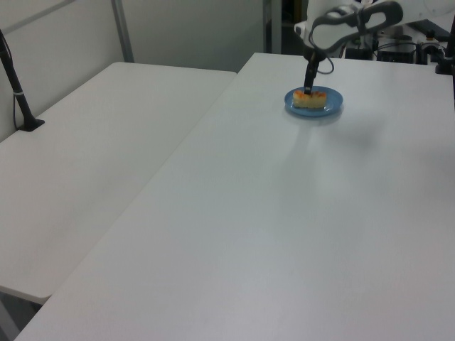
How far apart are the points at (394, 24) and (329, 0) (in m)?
0.23
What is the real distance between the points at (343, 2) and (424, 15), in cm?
24.4
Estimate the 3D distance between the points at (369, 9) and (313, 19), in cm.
22.4
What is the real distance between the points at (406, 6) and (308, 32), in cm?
33.0
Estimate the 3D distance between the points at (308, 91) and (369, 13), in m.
0.39
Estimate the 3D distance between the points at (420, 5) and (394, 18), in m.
0.06
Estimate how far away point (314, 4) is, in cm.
122.0
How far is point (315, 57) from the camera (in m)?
1.34
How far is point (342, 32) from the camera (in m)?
1.12
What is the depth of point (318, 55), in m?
1.34
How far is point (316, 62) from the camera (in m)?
1.35
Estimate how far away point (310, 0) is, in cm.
122.9
